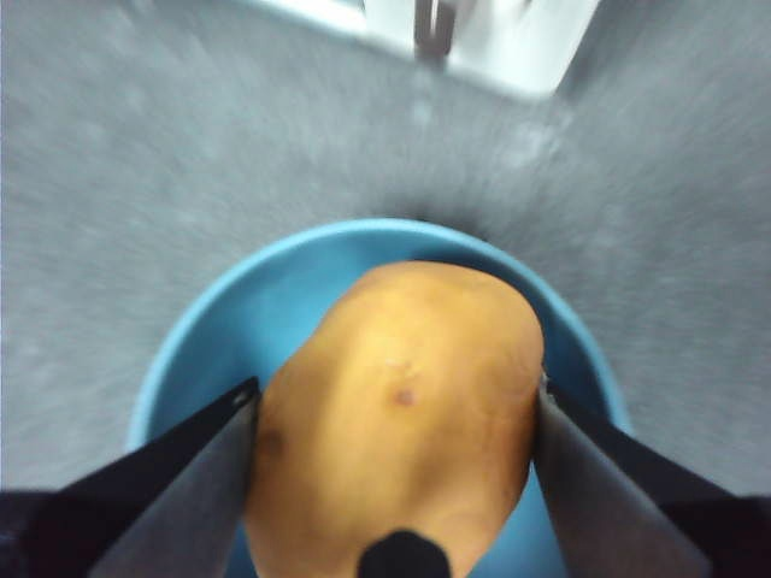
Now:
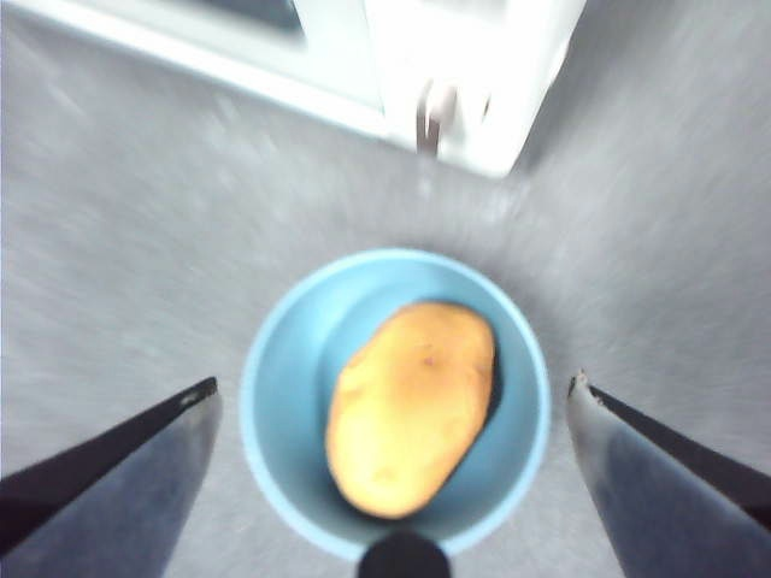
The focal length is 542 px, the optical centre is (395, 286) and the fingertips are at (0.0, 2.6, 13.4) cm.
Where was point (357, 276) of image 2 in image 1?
[319, 255]
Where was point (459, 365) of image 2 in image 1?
[467, 406]
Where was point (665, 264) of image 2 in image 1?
[762, 231]
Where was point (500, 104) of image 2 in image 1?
out of view
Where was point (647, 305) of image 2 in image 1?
[737, 289]
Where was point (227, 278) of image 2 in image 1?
[136, 246]
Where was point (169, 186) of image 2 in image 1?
[55, 109]
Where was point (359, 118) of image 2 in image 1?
[328, 13]
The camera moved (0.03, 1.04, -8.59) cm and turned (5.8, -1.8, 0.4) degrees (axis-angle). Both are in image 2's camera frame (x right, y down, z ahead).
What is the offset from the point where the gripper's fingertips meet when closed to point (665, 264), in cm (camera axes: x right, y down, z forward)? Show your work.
Same point in image 1: (762, 231)
Lens distortion: small
Corrected for the turn = (762, 231) rotated by (-5.8, 1.8, -0.4) degrees = (785, 283)
Disparity in x = 785 − 665 = 120 px
Pixels from centre = 785 − 395 = 390 px
Depth = (focal length × move right − pixels from centre × move ahead) ÷ disparity = (542 × 0.03 − 390 × (-8.59)) ÷ 120 = (16.26 − (-3350.1)) ÷ 120 = 3366.36 ÷ 120 = 28.1 cm
Right of the camera = (x − centre x) × depth ÷ focal length = (665 − 395) × 28.1 ÷ 542 = 14.0 cm
Down from the camera = (y − centre y) × depth ÷ focal length = (264 − 286) × 28.1 ÷ 542 = -1.1 cm
From the fingertips = (right, down, depth) − fingertips = (14.0, -1.1, 28.1) − (0.0, 2.6, 13.4) = (14.0, -3.7, 14.7) cm
Between the fingers? no
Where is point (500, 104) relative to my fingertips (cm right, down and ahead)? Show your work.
Same point in image 1: out of view, so can't triangulate
Estimated depth ≈ 21.5 cm
Right of the camera = (x − centre x) × depth ÷ focal length = (500 − 395) × 21.5 ÷ 542 = 4.2 cm
Down from the camera = (y − centre y) × depth ÷ focal length = (104 − 286) × 21.5 ÷ 542 = -7.2 cm
From the fingertips = (right, down, depth) − fingertips = (4.2, -7.2, 21.5) − (0.0, 2.6, 13.4) = (4.2, -9.8, 8.1) cm
Between the fingers? no
